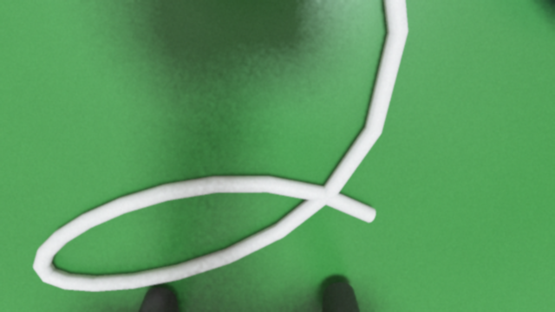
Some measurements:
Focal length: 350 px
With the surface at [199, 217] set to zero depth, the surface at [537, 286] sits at 2 cm.
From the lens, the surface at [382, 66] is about 8 cm away.
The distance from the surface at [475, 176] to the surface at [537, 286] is 5 cm.
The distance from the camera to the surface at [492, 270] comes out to 11 cm.
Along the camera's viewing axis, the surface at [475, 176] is 9 cm out.
